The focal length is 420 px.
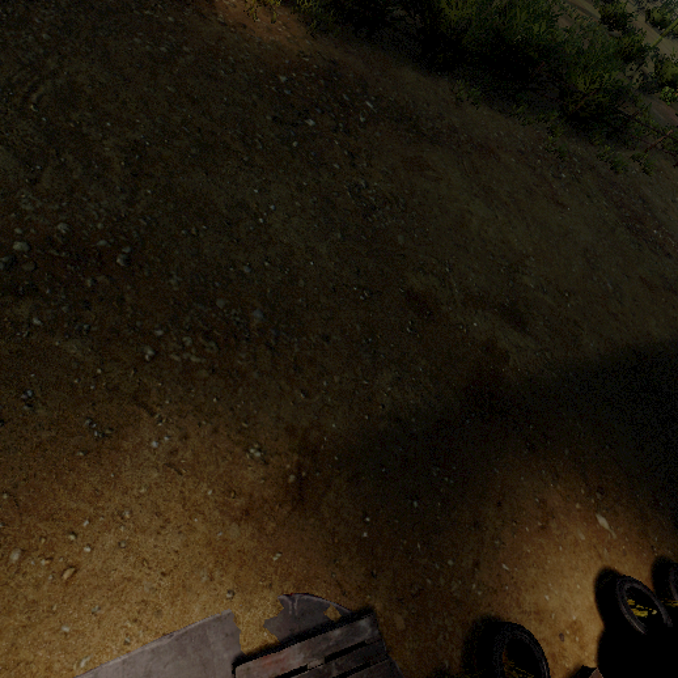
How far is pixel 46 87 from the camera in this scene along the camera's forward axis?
15.0 feet

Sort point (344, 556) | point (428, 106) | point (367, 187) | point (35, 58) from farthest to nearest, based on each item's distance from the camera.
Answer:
point (428, 106)
point (367, 187)
point (35, 58)
point (344, 556)

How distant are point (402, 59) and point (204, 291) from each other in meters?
8.98

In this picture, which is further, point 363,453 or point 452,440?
point 452,440

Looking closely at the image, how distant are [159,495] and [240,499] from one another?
659 millimetres

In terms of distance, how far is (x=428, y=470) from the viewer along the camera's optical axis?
4496 millimetres

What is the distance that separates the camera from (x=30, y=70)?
4.56 meters

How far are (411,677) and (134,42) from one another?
797cm

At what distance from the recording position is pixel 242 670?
2.73 m

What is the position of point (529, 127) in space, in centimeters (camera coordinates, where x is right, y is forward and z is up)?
(514, 1221, 572)

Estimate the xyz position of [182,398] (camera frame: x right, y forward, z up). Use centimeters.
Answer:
(-139, 359, -53)

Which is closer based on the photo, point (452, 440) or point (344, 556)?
point (344, 556)

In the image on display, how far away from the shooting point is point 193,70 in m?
6.00

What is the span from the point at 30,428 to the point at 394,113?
8.20 m

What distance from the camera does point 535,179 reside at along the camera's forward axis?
33.4 feet

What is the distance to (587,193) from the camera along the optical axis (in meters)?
11.6

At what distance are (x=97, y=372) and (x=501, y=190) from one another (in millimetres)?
8263

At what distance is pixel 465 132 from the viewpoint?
31.3 feet

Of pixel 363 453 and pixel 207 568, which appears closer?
pixel 207 568

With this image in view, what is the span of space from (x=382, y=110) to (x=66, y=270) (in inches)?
267

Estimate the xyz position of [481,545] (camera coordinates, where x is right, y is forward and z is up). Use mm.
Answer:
(1457, 4350, -2146)

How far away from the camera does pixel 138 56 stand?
5.57 metres

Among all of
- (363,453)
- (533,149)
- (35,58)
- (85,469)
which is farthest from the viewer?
(533,149)
